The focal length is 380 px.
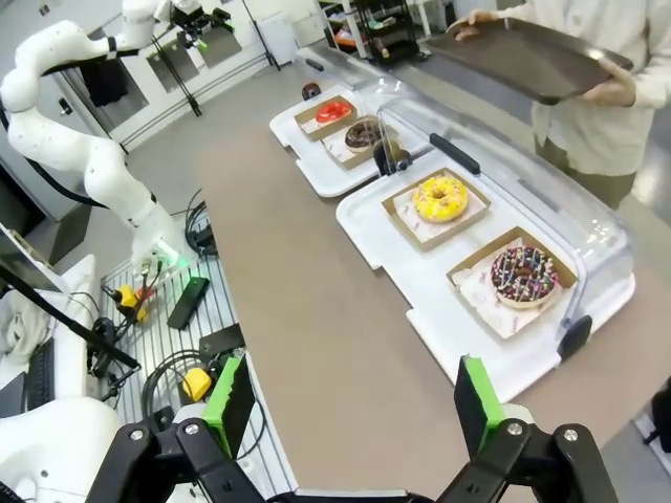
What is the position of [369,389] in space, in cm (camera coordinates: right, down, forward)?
(4.5, 17.4, 49.4)

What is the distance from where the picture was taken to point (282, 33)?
11.783ft

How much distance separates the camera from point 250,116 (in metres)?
3.190

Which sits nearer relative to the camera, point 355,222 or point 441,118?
point 441,118

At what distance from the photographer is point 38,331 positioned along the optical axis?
963mm

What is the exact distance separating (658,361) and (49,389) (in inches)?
53.23

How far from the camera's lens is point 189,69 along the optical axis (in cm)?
365.2

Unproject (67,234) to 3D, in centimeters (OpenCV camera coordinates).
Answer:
(-279.8, -27.6, 326.7)

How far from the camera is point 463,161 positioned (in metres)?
0.412

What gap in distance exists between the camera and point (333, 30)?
3341 mm

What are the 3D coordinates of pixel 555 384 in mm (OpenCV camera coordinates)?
(275, 155, 406)

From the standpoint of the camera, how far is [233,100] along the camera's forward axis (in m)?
3.644

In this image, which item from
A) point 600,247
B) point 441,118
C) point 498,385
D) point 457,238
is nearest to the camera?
point 600,247

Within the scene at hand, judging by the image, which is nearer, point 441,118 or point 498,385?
point 498,385

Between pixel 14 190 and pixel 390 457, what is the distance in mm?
5200

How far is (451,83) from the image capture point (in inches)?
101.30

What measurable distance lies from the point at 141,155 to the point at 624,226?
4.289 meters

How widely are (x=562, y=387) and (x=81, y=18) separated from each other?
4.412m

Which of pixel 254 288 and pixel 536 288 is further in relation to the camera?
pixel 254 288

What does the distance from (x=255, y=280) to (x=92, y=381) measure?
24.55 inches

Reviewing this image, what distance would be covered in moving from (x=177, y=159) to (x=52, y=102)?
168.2 cm

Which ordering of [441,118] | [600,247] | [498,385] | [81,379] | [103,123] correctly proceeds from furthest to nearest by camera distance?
[103,123], [81,379], [441,118], [498,385], [600,247]

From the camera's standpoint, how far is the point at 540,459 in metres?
0.087
